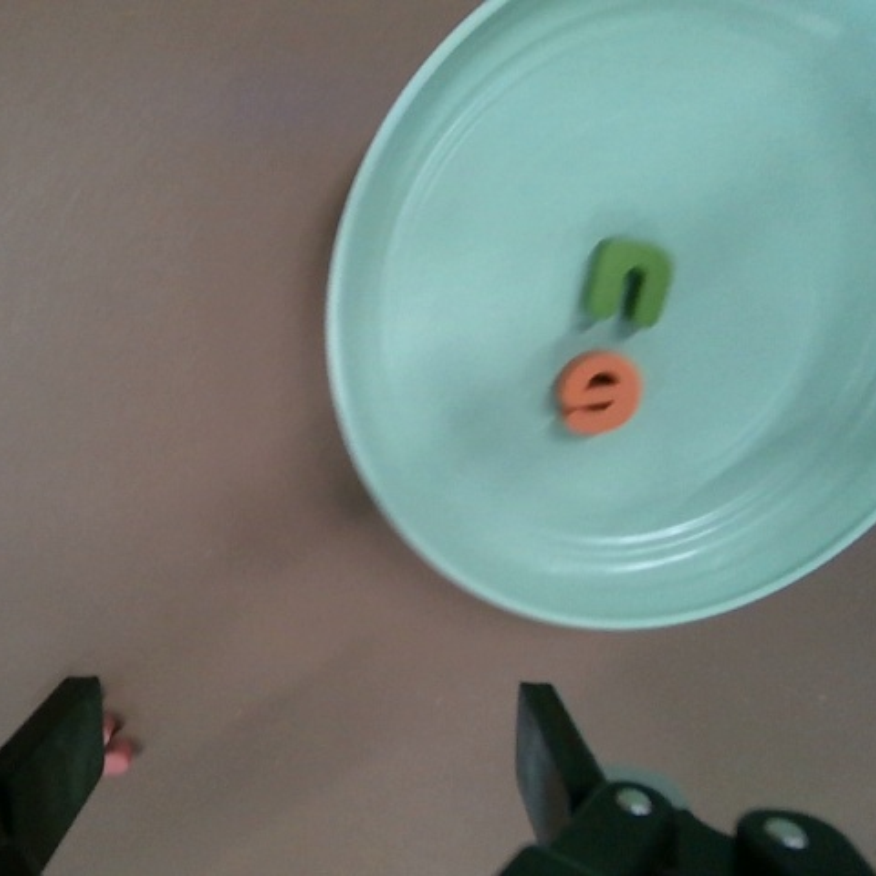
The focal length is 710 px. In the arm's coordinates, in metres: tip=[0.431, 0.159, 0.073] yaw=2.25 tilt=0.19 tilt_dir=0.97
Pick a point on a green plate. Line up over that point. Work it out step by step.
Green plate: at (752, 137)
Going straight down, the gripper lands at: (314, 546)
Gap right in the picture ≈ 0.131 m
Gap up in the picture ≈ 0.130 m
Picture right, in the arm's axes = (cos(yaw), sin(yaw)) = (cos(2.25), sin(2.25)) = (-0.628, 0.778)
Picture up, in the arm's axes = (-sin(yaw), cos(yaw)) = (-0.778, -0.628)
Move = gap right × picture right + gap up × picture up = 0.131 × (-0.628, 0.778) + 0.130 × (-0.778, -0.628) = (-0.183, 0.020) m
New position = tip + move = (0.431, 0.159) + (-0.183, 0.020) = (0.248, 0.179) m
Length of the move = √((-0.183)² + 0.020²) = 0.184 m
Lined up before the move (within 0.02 m)? 0.184 ≥ 0.02, so no
